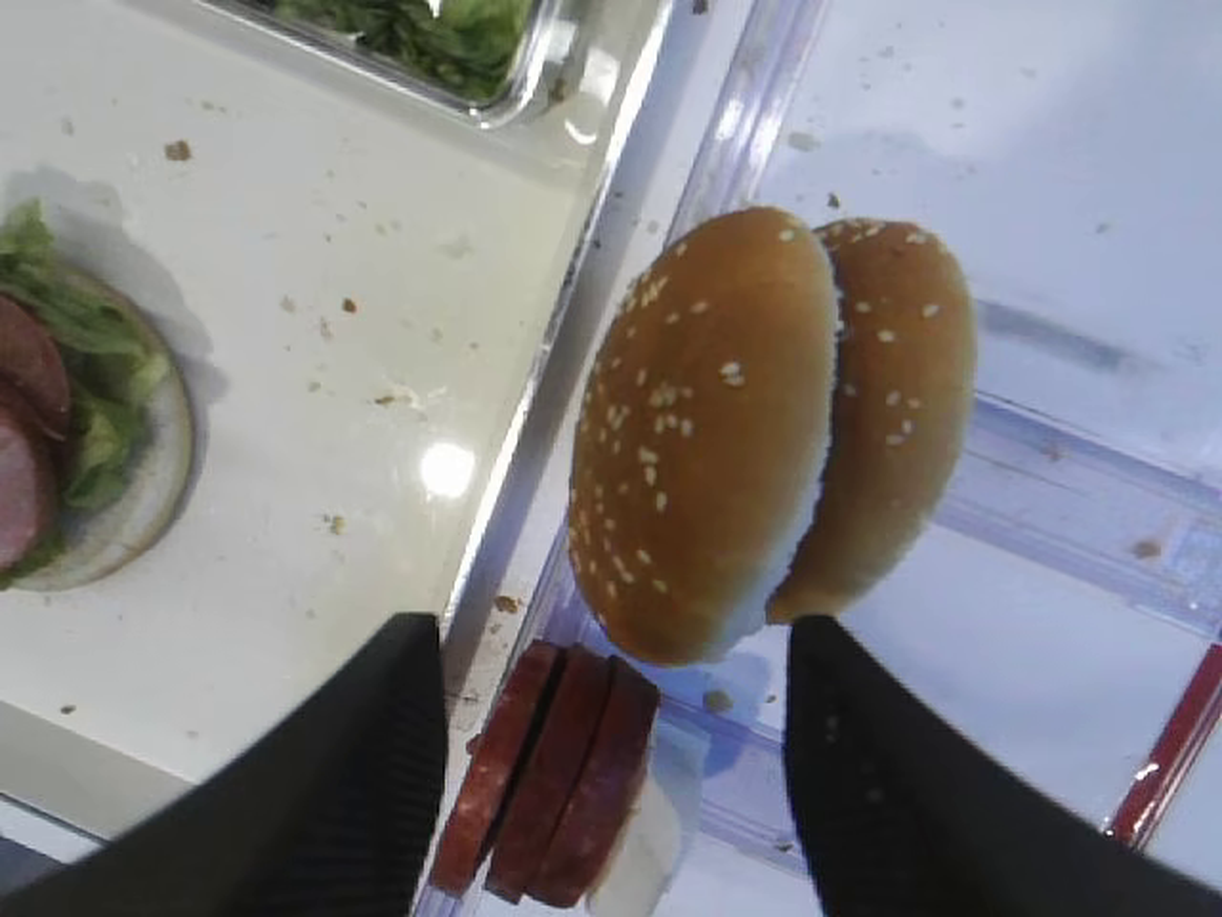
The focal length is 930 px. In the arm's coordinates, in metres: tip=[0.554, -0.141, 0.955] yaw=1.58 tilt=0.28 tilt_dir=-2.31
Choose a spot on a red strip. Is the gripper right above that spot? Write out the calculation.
Red strip: at (1186, 734)
Spot straight below the gripper: (653, 599)
Error right in the image ≈ 0.126 m
Error up in the image ≈ -0.071 m
Image right, in the arm's axes = (cos(yaw), sin(yaw)) = (cos(1.58), sin(1.58)) = (-0.009, 1.000)
Image up, in the arm's axes = (-sin(yaw), cos(yaw)) = (-1.000, -0.009)
Move = error right × image right + error up × image up = 0.126 × (-0.009, 1.000) + (-0.071) × (-1.000, -0.009) = (0.070, 0.127) m
New position = tip + move = (0.554, -0.141) + (0.070, 0.127) = (0.624, -0.014) m
Length of the move = √(0.070² + 0.127²) = 0.145 m
Lined up (within 0.02 m)? 0.145 ≥ 0.02, so no
